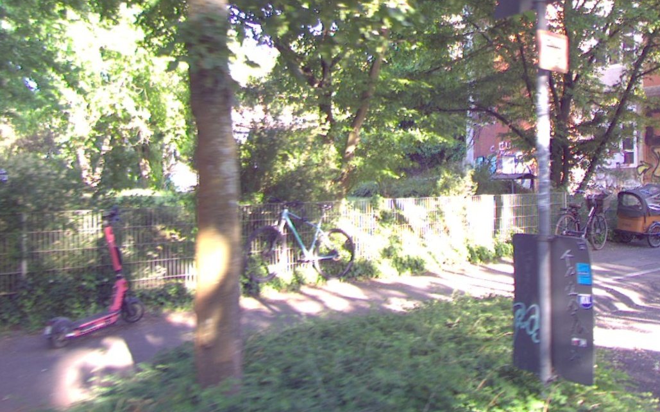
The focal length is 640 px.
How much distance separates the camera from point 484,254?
11.0 metres

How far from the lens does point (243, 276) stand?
27.0ft

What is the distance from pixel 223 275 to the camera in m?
8.15

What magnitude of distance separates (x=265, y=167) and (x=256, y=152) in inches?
16.7

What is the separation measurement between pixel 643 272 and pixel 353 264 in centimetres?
457

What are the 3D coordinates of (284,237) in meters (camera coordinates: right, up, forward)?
(-0.60, -0.39, 8.47)

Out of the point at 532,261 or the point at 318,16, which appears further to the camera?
the point at 532,261

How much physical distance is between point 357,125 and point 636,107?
34.3ft

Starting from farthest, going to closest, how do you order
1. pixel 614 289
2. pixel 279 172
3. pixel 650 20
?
pixel 650 20
pixel 279 172
pixel 614 289

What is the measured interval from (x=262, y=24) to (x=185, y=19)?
4.09 feet

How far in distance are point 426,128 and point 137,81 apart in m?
25.1

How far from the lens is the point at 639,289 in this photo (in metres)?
8.80

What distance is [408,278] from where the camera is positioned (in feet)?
30.7

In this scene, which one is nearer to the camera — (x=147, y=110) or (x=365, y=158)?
(x=365, y=158)

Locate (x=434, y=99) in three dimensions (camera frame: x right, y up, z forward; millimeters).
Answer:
(2369, 2320, 14296)

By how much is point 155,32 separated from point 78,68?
1557cm

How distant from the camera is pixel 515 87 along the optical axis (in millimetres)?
17231

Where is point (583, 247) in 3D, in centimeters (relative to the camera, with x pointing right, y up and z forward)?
(507, -79, 1269)

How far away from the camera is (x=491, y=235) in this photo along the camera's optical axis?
41.5 feet

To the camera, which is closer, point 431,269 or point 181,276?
point 181,276

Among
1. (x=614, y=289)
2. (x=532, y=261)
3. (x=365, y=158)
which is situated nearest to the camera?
(x=614, y=289)

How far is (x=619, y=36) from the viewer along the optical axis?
736 inches

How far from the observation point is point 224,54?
3.10 m
